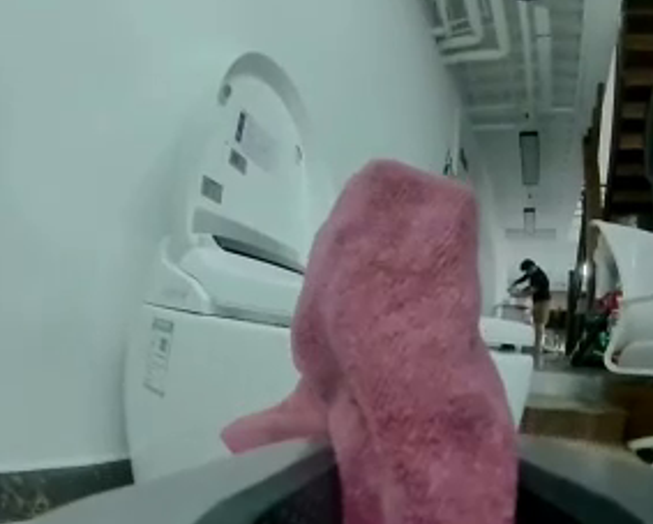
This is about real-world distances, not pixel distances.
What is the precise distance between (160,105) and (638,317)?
1360 mm

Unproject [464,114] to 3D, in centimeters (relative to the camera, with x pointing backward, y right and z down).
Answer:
(-314.0, 134.9, -149.9)

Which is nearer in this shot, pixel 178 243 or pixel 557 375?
pixel 178 243

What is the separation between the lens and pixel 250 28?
863mm

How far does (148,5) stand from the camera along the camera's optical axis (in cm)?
62.0

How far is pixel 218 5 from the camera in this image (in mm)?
764

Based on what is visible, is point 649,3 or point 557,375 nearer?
point 557,375

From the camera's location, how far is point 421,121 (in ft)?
6.72

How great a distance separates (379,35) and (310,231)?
4.055ft

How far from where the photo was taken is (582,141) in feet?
10.10

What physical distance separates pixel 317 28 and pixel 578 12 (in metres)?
2.25

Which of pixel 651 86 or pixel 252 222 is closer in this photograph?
pixel 252 222

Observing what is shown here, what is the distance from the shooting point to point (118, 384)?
24.68 inches

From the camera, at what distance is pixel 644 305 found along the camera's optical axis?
74.1 cm

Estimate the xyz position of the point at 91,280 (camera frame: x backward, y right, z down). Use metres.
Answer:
(-0.591, -0.424, 0.034)

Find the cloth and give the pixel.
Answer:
(407, 430)

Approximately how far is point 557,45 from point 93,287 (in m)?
3.30

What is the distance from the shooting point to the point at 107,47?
0.57 m
